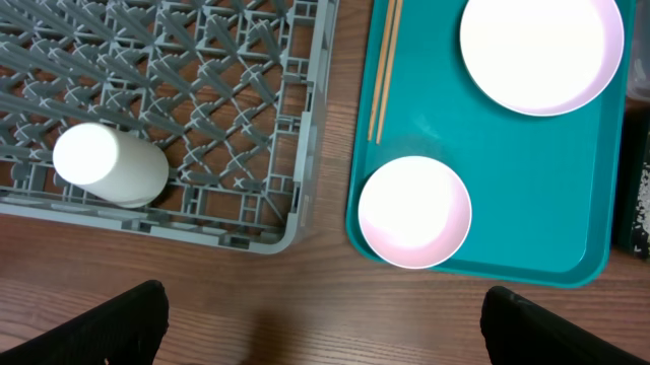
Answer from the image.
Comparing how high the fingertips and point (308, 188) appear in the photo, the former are lower.
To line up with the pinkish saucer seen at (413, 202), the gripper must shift right.
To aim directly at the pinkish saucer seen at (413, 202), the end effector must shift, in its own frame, down.
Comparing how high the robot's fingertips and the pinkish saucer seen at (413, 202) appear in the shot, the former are lower.
